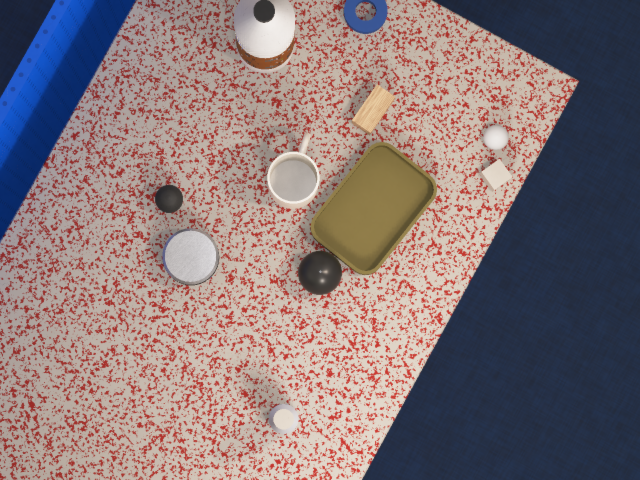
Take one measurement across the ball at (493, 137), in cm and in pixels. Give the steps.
True span ~ 3.8 cm
Opposite edges: (483, 137), (508, 137)
Span in pixels = 508 - 483 = 25 px
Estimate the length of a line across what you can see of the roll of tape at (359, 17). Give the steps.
True span ~ 6.4 cm
Opposite edges: (344, 17), (386, 17)
Span in pixels = 386 - 344 = 42 px
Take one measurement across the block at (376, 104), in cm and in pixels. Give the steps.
True span ~ 7.0 cm
Opposite edges: (360, 128), (386, 91)
Span in pixels = sqrt((386 - 360)**2 + (128 - 91)**2) = 45 px
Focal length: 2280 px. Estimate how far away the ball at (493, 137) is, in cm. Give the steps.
Depth = focal length * true span / span in pixels = 2280 * 3.8 / 25 = 346.6 cm
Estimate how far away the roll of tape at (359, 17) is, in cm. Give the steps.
Depth = focal length * true span / span in pixels = 2280 * 6.4 / 42 = 347.4 cm
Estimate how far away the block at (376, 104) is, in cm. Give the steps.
Depth = focal length * true span / span in pixels = 2280 * 7.0 / 45 = 354.7 cm
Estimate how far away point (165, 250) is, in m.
3.419
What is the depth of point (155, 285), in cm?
345.0
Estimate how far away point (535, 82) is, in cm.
348.2
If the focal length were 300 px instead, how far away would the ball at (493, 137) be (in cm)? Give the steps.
Depth = focal length * true span / span in pixels = 300 * 3.8 / 25 = 45.6 cm
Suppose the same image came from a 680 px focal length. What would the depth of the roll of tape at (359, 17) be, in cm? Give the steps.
Depth = focal length * true span / span in pixels = 680 * 6.4 / 42 = 103.6 cm
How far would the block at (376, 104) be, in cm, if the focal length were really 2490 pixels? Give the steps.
Depth = focal length * true span / span in pixels = 2490 * 7.0 / 45 = 387.3 cm
